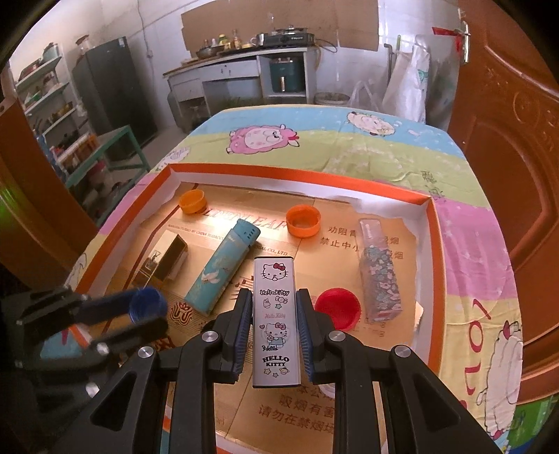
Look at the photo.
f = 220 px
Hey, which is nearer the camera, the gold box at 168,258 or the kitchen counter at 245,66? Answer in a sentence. The closer one is the gold box.
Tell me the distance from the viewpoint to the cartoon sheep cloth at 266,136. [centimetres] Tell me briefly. 31.8 cm from the camera.
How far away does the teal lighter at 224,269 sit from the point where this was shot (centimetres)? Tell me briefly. Maybe 15.8 cm.
